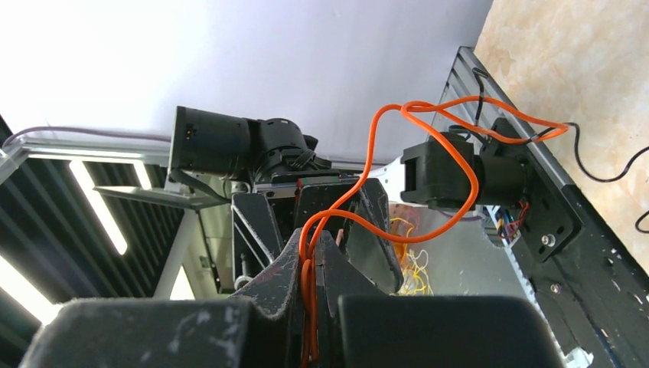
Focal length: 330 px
Query: I need to know if the point at (533, 87) is closer than 0.2 metres to the camera. Answer yes or no.
Result: No.
Query: I need to know if the point at (73, 184) is closer than 1.2 metres to the camera. Answer yes or no.
Result: No.
Query: I need to know if the point at (611, 322) is closer than 0.66 metres to the camera. Answer yes or no.
Result: Yes.
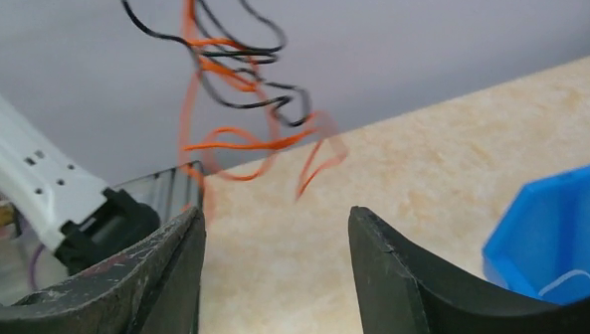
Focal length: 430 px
Query: I need to know if the point at (299, 320) is closer than 0.2 metres to the camera. Answer yes or no.
Result: No.
Query: I need to know if the point at (386, 227) is closer than 0.07 metres to the camera. Answer yes or no.
Result: No.
Query: I need to know if the point at (250, 275) is closer than 0.24 metres to the camera. Answer yes or no.
Result: No.
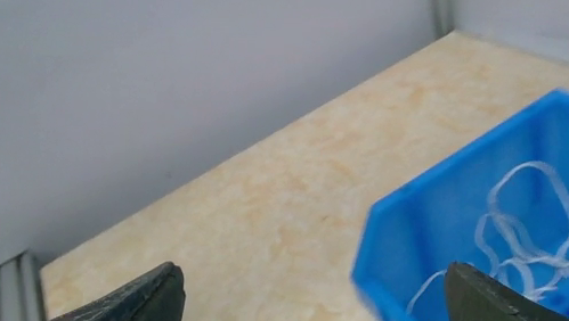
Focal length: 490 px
Query: I need to know if the point at (73, 299) is closer than 1 metre to the camera. Answer yes or no.
Result: Yes.
Query: I need to know if the point at (527, 3) is closer than 0.3 metres to the camera. Answer yes or no.
Result: No.
Query: I need to know if the point at (431, 13) is closer than 1 metre to the camera. Answer yes or no.
Result: Yes.
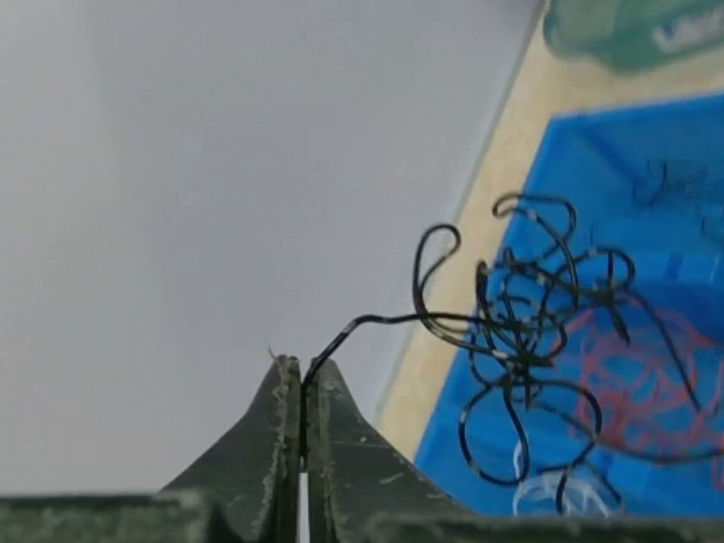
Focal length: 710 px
Query: I need to know if the point at (591, 38) is closer than 0.54 metres to the camera. Answer yes or no.
Result: No.
Query: I need to know if the point at (256, 384) is closer than 2 metres to the camera. Answer yes or no.
Result: Yes.
Query: I need to know if the point at (476, 269) is closer than 0.4 metres to the camera. Answer yes or no.
Result: No.
